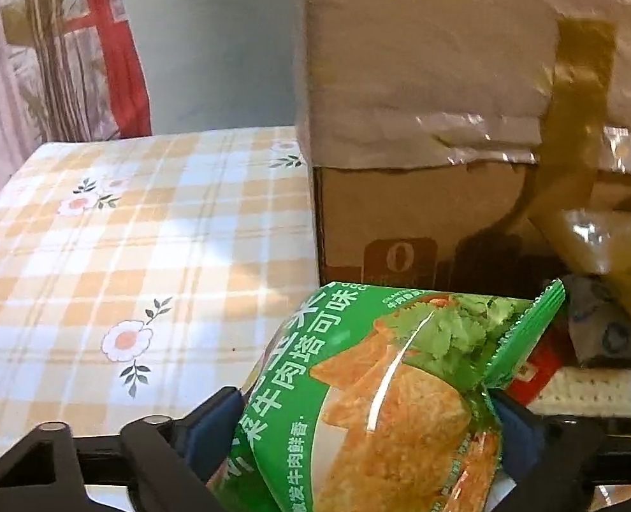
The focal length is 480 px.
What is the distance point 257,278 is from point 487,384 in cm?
17.8

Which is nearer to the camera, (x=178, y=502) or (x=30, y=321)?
(x=178, y=502)

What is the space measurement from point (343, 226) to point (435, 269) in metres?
0.053

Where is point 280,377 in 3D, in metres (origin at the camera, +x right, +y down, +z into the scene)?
(-0.011, 0.035, 0.136)

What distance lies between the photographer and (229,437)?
12.2 cm

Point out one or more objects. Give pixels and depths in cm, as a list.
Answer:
- green snack bag [371, 412]: 11.9 cm

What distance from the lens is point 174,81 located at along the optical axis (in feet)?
3.591

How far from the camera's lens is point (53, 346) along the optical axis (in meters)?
0.246

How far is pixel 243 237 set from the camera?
0.315 meters

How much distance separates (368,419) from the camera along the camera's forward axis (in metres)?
0.118

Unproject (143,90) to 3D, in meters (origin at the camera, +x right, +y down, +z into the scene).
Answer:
(-0.297, -0.284, 0.744)

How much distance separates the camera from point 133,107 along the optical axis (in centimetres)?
72.3

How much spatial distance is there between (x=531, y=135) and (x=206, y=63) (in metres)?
1.123

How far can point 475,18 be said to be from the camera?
15.3cm

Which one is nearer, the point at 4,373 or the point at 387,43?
the point at 387,43

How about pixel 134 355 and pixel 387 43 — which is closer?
pixel 387 43

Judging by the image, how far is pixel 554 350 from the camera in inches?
7.89

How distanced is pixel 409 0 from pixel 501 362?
0.126m
